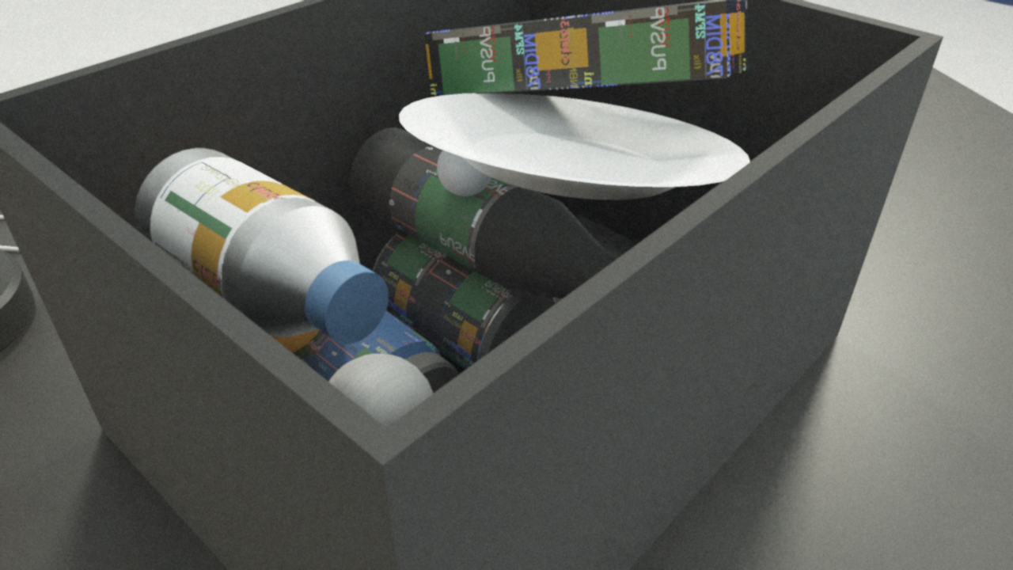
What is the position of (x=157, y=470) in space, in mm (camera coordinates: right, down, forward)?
(-189, 101, 435)

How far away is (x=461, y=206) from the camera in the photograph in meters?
0.47

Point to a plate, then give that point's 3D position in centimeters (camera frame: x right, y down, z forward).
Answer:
(573,144), at (3.9, -8.1, 46.3)

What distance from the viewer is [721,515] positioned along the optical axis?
455mm

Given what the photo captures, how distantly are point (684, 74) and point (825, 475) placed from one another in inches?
9.86

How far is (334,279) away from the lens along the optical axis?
29.8 cm

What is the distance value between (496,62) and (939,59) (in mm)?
2645

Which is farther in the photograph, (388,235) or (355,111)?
(388,235)

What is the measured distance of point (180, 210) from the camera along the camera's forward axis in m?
0.33

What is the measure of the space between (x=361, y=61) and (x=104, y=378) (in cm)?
24.7

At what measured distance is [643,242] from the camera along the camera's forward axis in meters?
0.28

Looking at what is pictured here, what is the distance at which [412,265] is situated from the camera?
0.52 metres

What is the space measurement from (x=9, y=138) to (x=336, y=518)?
0.23 metres

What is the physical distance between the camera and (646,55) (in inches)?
17.00

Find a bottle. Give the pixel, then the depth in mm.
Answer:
(260,246), 304 mm

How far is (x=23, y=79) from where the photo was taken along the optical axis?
8.106 ft

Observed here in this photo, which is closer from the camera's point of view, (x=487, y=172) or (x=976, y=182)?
(x=487, y=172)

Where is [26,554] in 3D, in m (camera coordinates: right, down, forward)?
(-0.260, 0.146, 0.434)

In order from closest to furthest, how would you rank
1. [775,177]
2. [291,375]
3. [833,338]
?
1. [291,375]
2. [775,177]
3. [833,338]
